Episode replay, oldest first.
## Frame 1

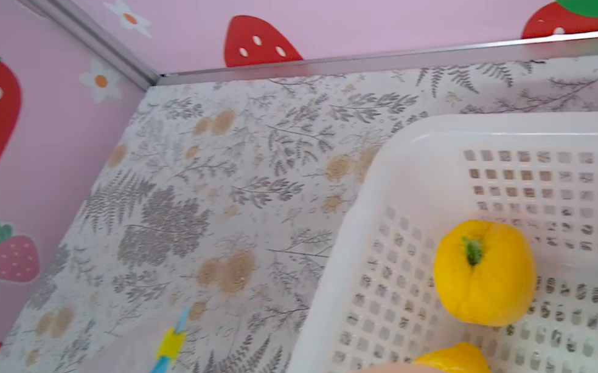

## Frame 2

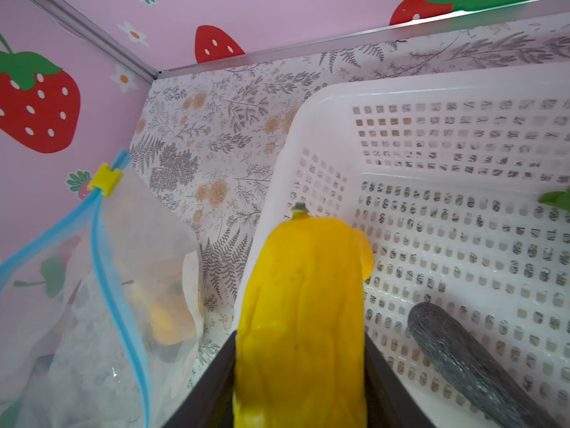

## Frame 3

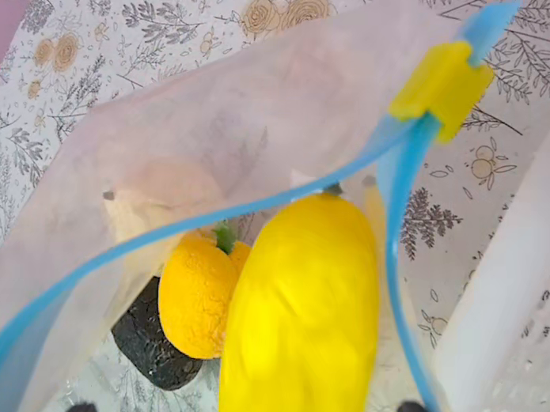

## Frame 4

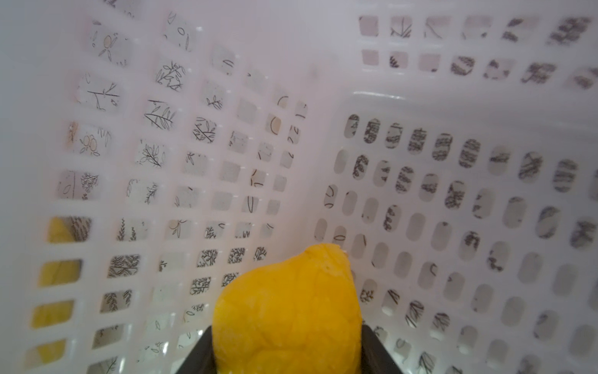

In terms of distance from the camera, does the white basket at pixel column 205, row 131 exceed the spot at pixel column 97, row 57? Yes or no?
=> Yes
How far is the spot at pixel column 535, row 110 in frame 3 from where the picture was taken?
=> Approximately 278 mm
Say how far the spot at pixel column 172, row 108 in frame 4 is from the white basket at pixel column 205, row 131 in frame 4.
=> Approximately 12 mm
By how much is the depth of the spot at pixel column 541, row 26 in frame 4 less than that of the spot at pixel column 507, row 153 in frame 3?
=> 212 mm
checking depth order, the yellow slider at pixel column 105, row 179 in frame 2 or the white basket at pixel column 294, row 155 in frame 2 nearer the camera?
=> The yellow slider
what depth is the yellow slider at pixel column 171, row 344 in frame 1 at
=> Approximately 448 mm
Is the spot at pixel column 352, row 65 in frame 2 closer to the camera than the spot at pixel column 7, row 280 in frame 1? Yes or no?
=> Yes
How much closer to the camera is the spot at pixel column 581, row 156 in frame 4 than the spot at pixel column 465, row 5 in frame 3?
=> 213 mm
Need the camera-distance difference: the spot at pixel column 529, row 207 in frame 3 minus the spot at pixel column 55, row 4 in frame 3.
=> Approximately -366 mm
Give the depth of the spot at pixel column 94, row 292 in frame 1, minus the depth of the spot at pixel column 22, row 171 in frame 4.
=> 528 mm
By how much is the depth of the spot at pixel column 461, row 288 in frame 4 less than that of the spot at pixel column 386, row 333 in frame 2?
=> 137 mm
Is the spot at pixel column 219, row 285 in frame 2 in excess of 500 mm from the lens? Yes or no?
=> No
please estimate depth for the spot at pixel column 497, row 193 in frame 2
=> Approximately 210 mm
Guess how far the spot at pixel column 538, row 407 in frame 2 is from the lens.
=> Approximately 157 mm
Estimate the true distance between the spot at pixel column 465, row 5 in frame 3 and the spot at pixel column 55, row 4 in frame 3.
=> Approximately 434 mm
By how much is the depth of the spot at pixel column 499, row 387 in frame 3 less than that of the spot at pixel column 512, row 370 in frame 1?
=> 36 mm
